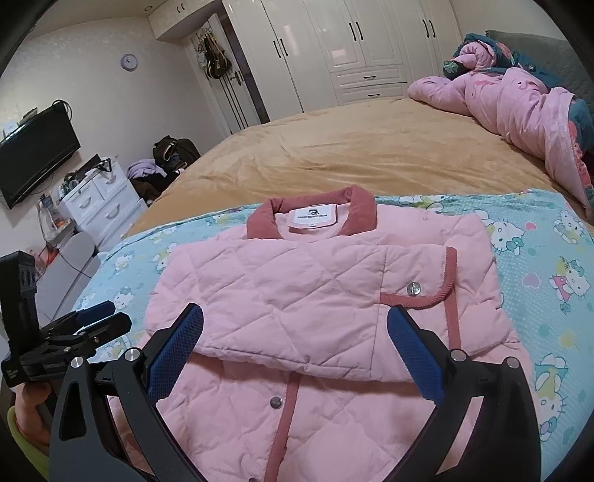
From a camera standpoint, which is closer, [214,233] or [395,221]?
[395,221]

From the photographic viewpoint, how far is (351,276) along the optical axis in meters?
0.229

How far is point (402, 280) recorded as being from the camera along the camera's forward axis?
21.1 centimetres

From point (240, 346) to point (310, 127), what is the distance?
3.551 ft

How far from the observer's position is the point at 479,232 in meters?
0.231

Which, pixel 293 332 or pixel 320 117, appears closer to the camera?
pixel 293 332

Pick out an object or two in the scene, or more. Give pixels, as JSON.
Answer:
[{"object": "sheet", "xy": [549, 267]}, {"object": "TV", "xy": [33, 156]}]

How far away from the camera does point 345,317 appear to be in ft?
0.656

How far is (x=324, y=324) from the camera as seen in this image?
19.9 centimetres

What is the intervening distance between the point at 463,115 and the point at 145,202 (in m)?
2.156

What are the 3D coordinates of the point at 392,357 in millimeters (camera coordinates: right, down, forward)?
(81, 96, 162)

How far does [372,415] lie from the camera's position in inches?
6.16

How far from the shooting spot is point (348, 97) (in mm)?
2004

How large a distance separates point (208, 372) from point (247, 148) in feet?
3.518

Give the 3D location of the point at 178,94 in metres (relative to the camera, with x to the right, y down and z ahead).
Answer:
(-1.489, -1.899, 2.156)

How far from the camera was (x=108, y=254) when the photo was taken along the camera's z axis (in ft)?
2.155

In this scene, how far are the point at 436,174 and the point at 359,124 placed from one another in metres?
0.577
